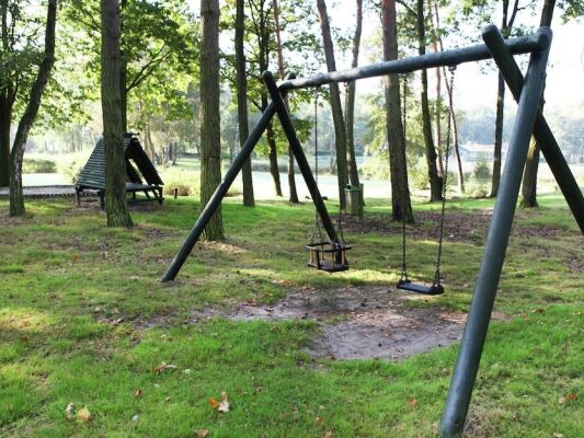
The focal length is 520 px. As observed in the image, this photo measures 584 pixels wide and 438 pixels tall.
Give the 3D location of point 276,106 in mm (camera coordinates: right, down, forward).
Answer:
(-200, -1472, 6848)

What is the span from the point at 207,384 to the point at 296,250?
5968mm

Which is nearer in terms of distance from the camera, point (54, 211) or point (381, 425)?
point (381, 425)

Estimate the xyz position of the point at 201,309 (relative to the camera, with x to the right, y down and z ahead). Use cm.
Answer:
(-103, 102, 593)

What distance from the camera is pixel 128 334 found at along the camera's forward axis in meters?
5.10

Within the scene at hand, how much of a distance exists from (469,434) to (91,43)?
1986cm

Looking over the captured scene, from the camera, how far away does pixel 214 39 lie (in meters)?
9.57

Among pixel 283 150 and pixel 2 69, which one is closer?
pixel 2 69

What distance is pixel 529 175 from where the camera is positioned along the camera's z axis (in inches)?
639

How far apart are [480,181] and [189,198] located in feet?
68.2

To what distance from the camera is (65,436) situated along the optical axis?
3.28 metres

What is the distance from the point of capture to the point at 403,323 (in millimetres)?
5743

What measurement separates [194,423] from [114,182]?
844 cm

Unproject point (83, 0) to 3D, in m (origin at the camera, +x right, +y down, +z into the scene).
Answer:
(-6.83, -7.18, 17.25)

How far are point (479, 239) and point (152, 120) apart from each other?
135 feet

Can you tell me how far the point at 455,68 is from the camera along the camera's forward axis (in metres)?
4.65

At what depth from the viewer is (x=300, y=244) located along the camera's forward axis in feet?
34.3

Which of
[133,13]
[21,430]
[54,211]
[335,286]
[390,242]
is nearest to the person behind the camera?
[21,430]

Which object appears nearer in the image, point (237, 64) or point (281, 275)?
point (281, 275)

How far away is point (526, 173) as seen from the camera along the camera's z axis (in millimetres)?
16214

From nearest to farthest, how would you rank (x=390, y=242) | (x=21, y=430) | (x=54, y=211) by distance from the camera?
(x=21, y=430), (x=390, y=242), (x=54, y=211)

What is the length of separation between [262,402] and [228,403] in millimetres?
239

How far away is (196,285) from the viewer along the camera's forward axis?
6907mm
